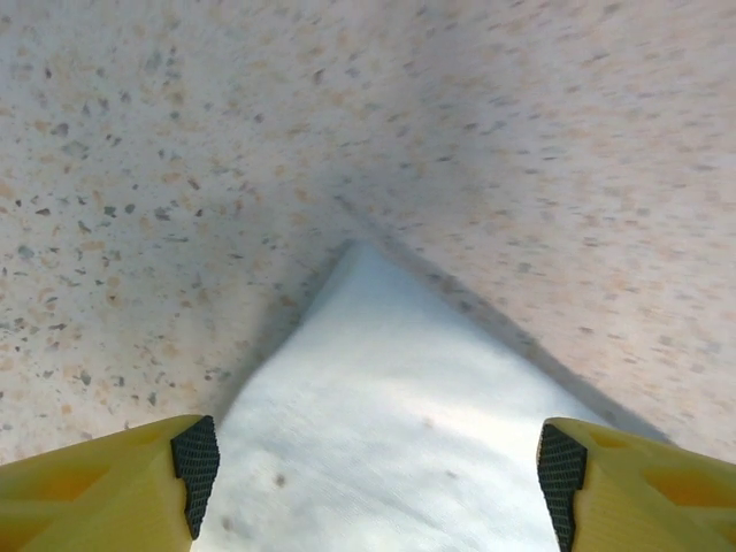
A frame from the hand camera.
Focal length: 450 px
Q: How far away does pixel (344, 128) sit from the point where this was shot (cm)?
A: ~13.0 cm.
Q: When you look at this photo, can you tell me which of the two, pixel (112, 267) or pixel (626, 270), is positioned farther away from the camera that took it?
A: Pixel (626, 270).
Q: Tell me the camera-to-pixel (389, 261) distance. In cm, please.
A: ~13.7 cm.
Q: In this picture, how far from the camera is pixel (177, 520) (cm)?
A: ~7.8 cm.
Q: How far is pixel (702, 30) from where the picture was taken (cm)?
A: ~16.8 cm.
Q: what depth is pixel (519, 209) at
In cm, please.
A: ~15.0 cm.
